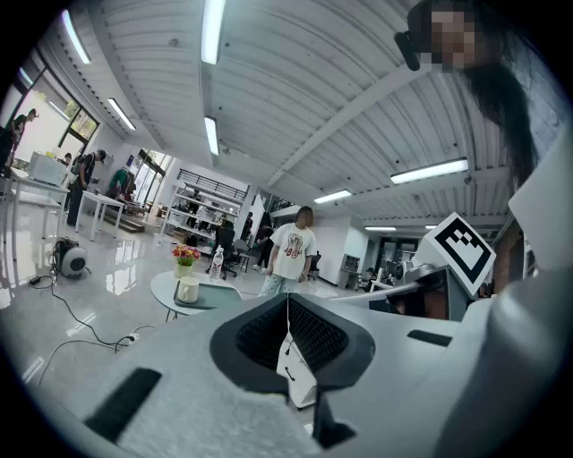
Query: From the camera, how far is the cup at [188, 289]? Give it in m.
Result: Approximately 0.450 metres.
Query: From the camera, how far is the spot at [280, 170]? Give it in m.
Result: Approximately 3.292 metres.
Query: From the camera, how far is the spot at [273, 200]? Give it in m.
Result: Approximately 5.645 metres.
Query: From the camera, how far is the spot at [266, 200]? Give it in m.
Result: Approximately 5.608 metres.
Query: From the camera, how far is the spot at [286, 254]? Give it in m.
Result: Approximately 1.483 metres.
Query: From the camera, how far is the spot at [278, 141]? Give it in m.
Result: Approximately 2.406 metres.
